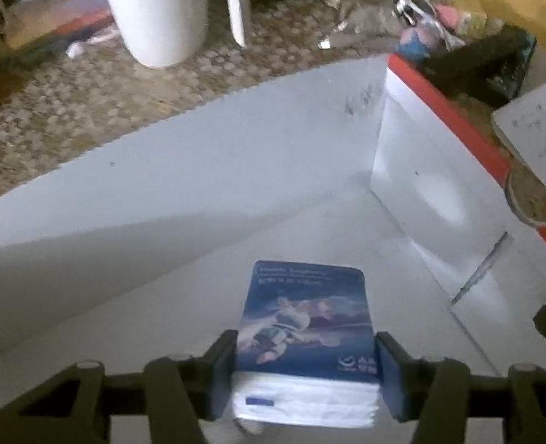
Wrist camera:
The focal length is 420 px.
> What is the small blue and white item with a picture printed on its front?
It looks like a tissue pack
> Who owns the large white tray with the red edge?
Can't tell from the photo
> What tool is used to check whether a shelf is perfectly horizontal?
A spirit level
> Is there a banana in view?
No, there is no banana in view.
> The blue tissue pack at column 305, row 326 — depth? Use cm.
14
